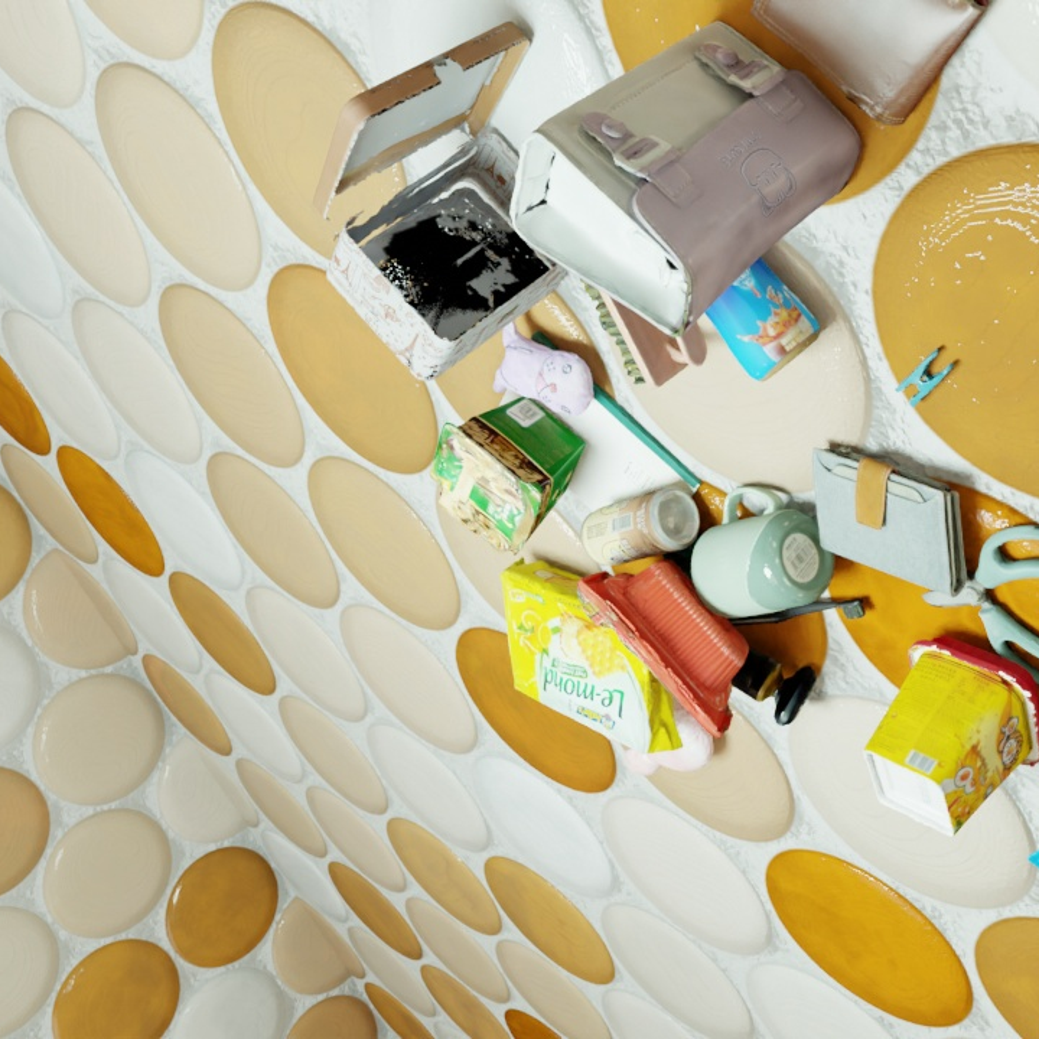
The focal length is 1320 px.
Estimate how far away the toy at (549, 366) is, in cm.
119.8
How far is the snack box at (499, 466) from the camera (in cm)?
125.5
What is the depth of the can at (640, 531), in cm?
123.1
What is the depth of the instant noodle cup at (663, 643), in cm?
120.0
